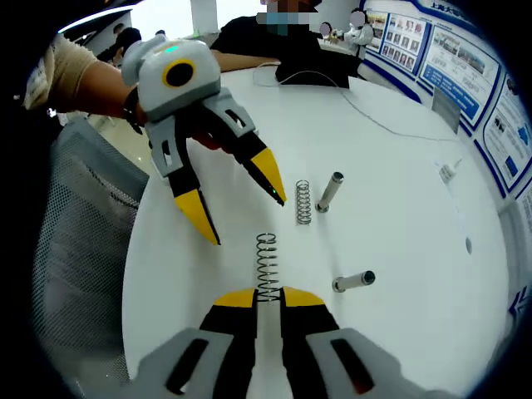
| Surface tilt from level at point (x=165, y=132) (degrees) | 26 deg |
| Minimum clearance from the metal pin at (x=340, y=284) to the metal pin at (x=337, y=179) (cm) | 7.7 cm |
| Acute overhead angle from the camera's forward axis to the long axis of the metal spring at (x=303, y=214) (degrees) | 3 deg |
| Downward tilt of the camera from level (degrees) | 58 deg |
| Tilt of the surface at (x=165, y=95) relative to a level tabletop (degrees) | 73 deg |
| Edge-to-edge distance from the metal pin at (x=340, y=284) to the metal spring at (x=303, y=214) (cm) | 6.7 cm |
